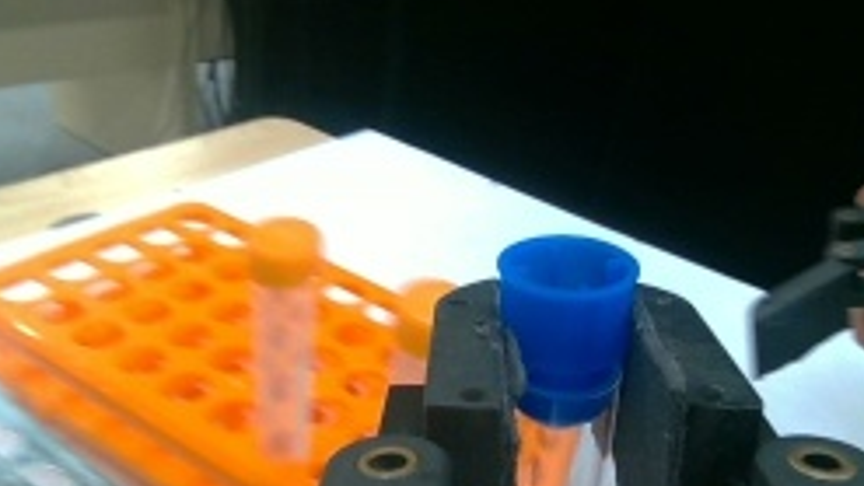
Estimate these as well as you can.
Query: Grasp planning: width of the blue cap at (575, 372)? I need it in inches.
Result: 0.6 inches
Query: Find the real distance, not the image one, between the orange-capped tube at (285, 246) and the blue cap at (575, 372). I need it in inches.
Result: 4.7 inches
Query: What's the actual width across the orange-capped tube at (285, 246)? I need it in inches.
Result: 0.7 inches
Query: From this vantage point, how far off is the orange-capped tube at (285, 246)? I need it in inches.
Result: 7.8 inches
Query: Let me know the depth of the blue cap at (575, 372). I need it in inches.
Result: 4.0 inches
